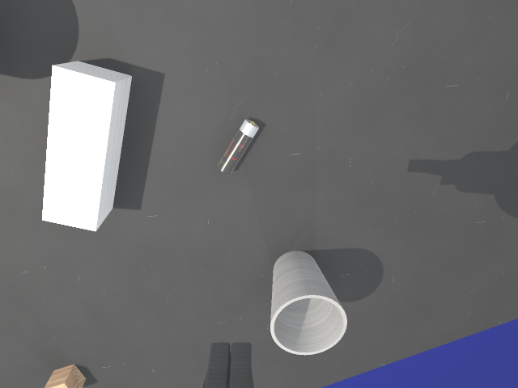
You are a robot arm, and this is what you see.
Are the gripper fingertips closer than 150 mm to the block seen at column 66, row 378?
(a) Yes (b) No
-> b
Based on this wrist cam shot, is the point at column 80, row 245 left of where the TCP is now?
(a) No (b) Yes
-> b
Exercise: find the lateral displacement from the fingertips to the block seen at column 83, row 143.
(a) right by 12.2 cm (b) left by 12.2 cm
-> b
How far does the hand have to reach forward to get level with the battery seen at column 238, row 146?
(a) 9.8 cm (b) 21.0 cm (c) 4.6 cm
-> b
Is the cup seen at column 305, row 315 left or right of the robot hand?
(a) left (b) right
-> b
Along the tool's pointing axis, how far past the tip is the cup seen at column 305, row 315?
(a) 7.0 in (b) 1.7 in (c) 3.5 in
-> a
